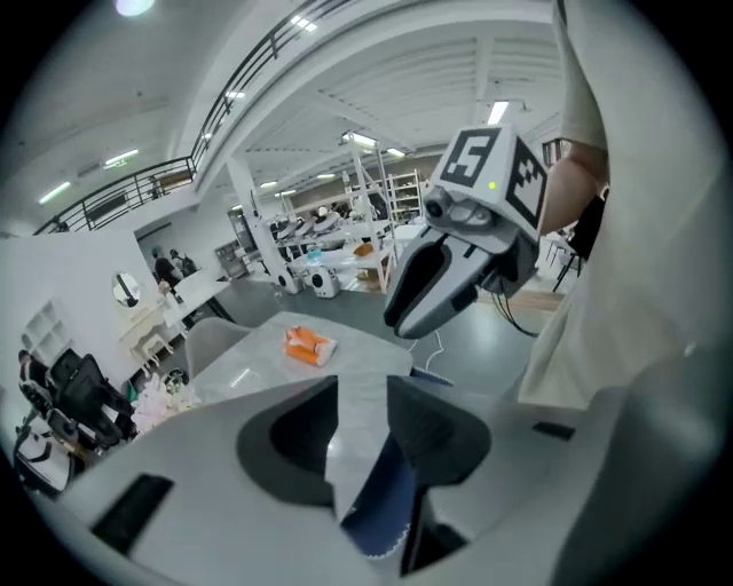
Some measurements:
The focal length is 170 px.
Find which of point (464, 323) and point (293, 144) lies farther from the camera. The more distant is point (293, 144).
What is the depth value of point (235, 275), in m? The camera is 5.00 m from point (235, 275).
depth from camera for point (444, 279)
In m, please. Approximately 0.13 m.
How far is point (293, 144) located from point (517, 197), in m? roughly 4.46 m
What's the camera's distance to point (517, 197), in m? Close to 0.10 m.
